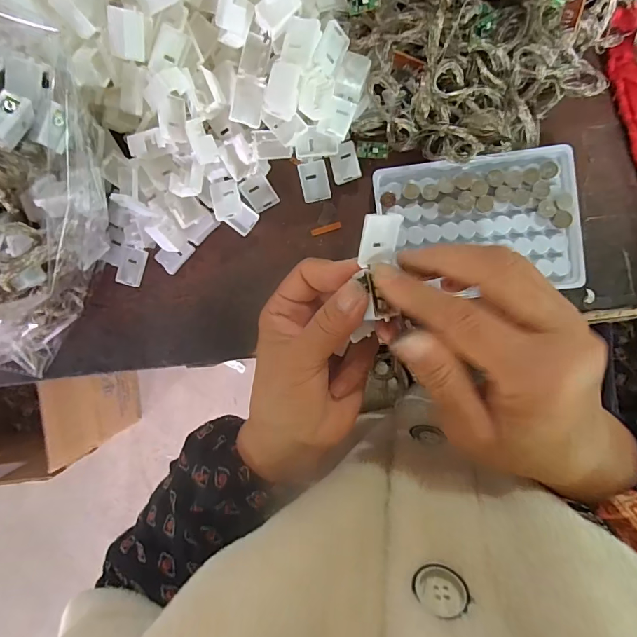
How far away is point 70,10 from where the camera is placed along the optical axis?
218mm

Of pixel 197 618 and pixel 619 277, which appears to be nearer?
pixel 197 618

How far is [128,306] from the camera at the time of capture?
12.29 inches

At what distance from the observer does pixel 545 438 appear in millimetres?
177

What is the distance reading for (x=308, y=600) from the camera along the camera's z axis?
7.65 inches

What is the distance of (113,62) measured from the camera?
236 mm

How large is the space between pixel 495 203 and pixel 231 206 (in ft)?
0.585

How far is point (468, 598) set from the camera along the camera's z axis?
190 millimetres

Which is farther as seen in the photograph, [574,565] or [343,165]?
[343,165]

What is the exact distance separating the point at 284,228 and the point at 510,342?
18.2cm

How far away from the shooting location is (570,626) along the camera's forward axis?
160mm

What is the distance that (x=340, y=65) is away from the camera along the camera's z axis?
246 millimetres

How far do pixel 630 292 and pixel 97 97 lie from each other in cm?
37.6

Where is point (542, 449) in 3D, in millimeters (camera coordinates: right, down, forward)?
(97, 56, 181)

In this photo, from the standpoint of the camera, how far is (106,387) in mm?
966

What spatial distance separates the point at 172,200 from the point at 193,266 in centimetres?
5.1

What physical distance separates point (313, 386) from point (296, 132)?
6.11 inches

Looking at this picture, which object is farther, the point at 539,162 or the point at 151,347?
the point at 151,347

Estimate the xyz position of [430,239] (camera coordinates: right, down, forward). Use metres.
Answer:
(0.077, -0.056, 0.278)

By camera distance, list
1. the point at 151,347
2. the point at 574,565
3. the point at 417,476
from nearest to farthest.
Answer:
the point at 574,565, the point at 417,476, the point at 151,347

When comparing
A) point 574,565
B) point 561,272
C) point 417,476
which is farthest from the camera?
point 561,272

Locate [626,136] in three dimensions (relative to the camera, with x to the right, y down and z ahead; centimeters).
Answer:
(20.7, -12.3, 26.4)

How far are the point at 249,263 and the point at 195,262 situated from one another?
0.136 feet
